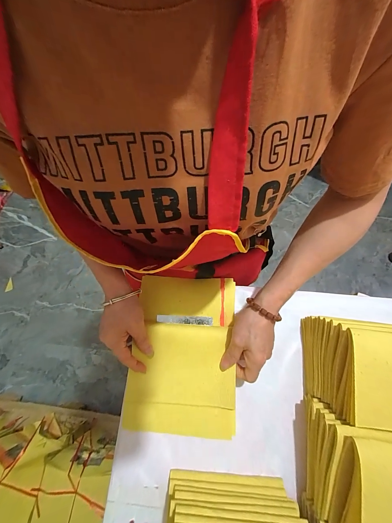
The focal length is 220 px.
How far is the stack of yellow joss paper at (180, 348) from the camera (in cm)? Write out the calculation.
Opposite edges: (179, 278), (180, 435)
Physical span ≈ 24.1 cm
Span in the image = √((180 - 179)² + (435 - 278)²) = 157 px
Depth = focal length · physical span / span in the image = 220 · 24.1 / 157 = 33.8 cm
